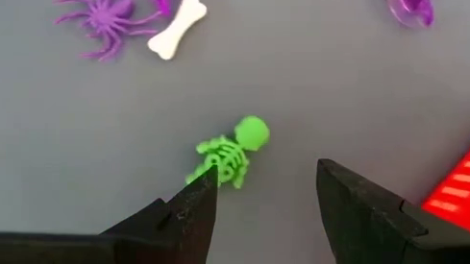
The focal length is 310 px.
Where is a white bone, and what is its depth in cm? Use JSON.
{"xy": [163, 43], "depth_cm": 11.1}
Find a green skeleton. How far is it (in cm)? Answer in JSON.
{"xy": [223, 150], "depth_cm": 11.0}
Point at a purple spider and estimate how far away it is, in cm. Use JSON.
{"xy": [108, 14], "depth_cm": 10.8}
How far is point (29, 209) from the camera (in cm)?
10.9
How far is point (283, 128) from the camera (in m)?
0.121
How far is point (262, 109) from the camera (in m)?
0.120
